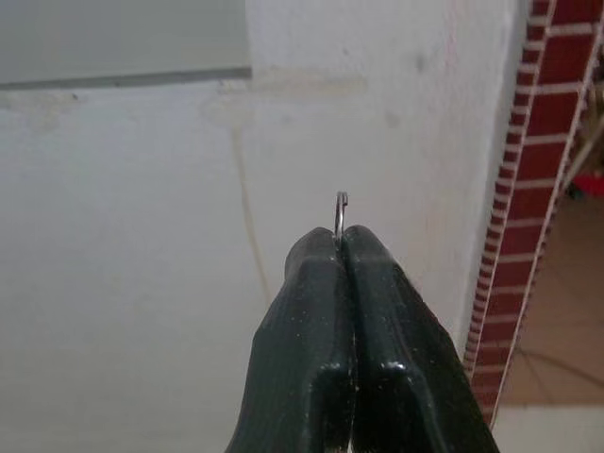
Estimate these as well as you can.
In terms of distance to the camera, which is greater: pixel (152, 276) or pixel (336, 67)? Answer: Pixel (152, 276)
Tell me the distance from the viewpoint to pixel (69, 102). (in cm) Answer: Roughly 43.6 cm
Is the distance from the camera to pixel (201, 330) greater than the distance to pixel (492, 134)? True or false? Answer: True
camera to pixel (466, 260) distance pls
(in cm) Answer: Roughly 52.4 cm
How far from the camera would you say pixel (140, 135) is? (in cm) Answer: Roughly 45.3 cm
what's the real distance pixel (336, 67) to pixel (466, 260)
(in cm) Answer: Roughly 31.1 cm
